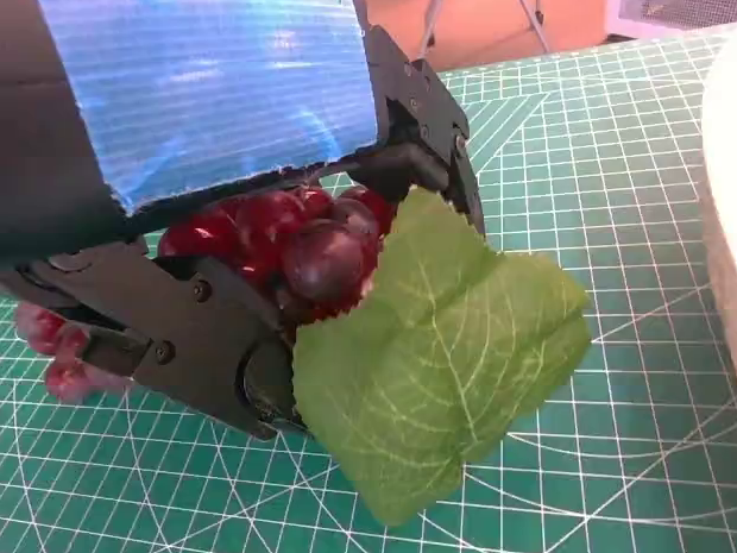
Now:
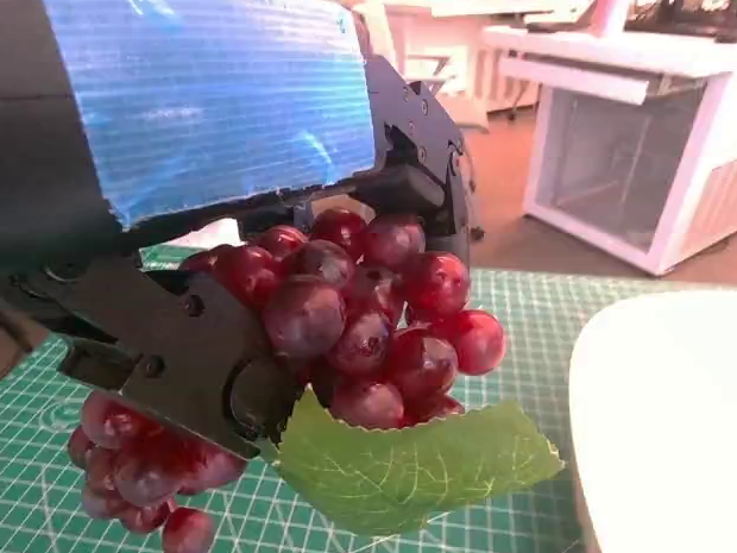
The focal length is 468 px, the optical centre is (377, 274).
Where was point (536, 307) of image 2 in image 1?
[628, 86]
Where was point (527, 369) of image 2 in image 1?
[621, 170]
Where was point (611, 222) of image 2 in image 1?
[726, 17]
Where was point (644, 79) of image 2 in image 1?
out of view
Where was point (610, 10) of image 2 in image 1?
out of view
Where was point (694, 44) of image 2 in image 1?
out of view
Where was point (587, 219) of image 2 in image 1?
[691, 22]
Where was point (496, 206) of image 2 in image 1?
[571, 36]
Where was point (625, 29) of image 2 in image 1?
out of view
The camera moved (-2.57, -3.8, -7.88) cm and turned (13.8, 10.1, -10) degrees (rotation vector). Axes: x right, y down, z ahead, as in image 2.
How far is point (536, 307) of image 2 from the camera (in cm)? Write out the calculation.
Match in image 1: (628, 86)
Lens distortion: small
Without the rotation = (628, 86) rotated by (-13.8, -10.1, 10) degrees = (536, 249)
Disparity in y = 249 - 307 = -58 px
Pixels from centre = 249 - 274 = -25 px
Depth = (focal length * move down - pixels from centre * move ahead) / disparity = (468 * (-3.8) - (-25) * (-7.88)) / (-58) = (-1778.4 - 197) / (-58) = -1975.4 / (-58) = 34.1 cm
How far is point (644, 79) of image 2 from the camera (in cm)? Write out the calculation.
Match in image 1: out of view, so can't triangulate
Depth ~ 149.4 cm
